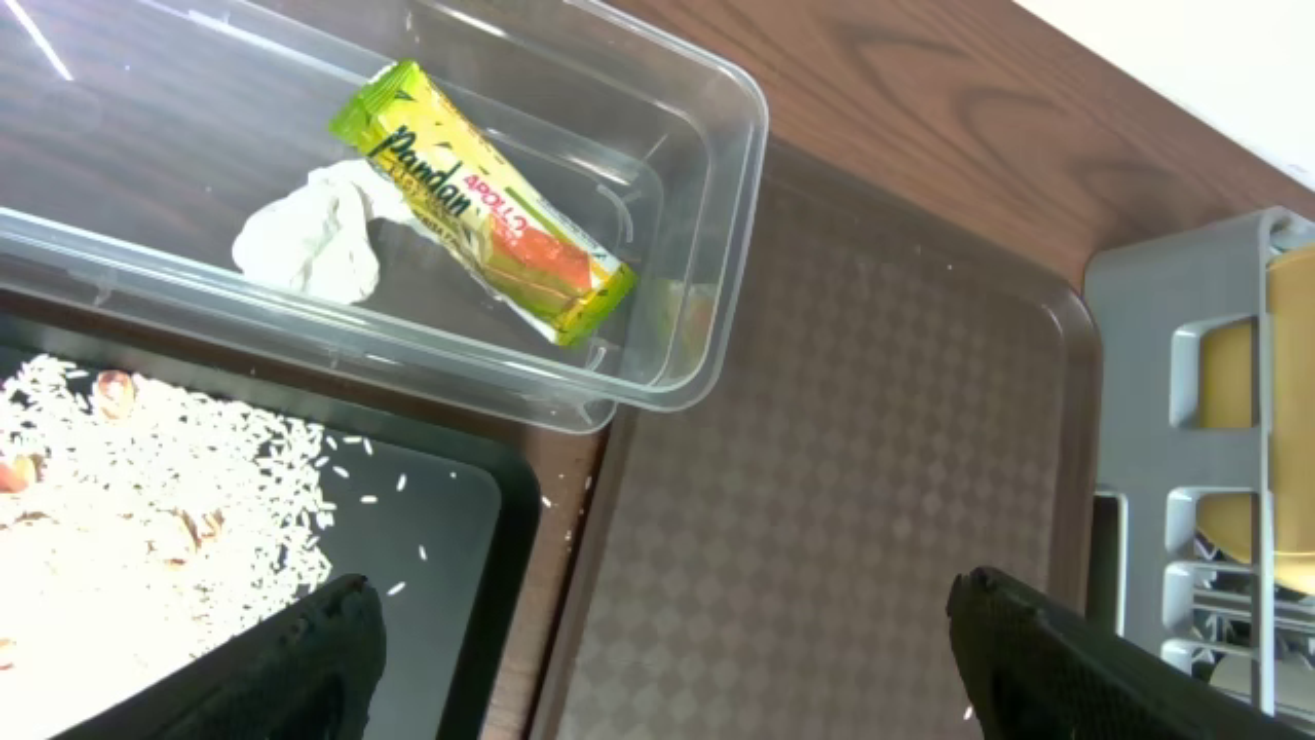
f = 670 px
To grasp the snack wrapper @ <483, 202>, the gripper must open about 0.045 metres.
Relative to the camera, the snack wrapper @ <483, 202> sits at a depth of 0.291 metres.
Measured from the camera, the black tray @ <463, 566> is 0.284 metres away.
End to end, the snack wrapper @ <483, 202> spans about 0.136 metres.
